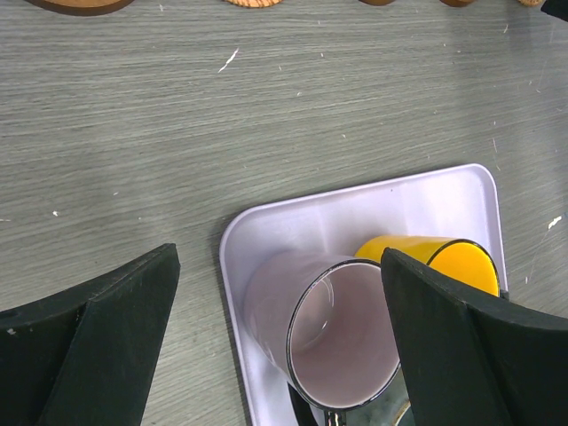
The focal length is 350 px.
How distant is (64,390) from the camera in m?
0.072

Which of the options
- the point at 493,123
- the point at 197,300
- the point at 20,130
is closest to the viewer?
the point at 20,130

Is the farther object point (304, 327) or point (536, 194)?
point (536, 194)

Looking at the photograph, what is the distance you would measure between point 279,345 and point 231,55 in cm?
20.7

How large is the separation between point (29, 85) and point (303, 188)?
0.642 ft

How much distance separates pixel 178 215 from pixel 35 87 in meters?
0.115

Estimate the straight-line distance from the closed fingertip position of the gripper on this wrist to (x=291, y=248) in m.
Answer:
0.131

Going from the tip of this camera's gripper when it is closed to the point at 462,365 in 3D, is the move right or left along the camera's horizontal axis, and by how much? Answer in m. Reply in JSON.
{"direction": "right", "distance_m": 0.045}

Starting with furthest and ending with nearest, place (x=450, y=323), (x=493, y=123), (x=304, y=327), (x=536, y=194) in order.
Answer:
1. (x=536, y=194)
2. (x=493, y=123)
3. (x=304, y=327)
4. (x=450, y=323)

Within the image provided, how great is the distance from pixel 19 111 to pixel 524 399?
0.870ft

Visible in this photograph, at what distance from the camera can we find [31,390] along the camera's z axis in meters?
0.064

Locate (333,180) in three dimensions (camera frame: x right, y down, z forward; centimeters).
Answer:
(4.2, -2.9, 30.0)

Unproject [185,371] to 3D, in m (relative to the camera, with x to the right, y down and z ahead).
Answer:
(-0.071, 0.113, 0.248)

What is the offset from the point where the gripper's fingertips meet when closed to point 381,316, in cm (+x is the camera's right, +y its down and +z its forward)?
(6.8, 5.2, 8.6)

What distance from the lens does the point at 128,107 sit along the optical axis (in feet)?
0.756

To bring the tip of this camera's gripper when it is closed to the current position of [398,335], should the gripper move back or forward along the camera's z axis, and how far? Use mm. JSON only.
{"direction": "back", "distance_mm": 23}

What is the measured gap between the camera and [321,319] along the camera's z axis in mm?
282

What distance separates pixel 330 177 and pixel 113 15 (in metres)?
0.196

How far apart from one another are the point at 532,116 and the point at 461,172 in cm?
15.4

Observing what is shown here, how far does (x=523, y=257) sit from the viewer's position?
0.417m

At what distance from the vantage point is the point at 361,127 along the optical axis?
1.024 feet

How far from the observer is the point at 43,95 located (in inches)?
8.27

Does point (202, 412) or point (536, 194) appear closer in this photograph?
point (202, 412)

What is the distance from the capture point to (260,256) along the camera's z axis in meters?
0.269

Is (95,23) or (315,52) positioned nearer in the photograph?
(95,23)

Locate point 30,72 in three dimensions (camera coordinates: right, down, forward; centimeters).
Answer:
(-15.3, -8.6, 20.7)

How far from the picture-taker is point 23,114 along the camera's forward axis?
20.6cm
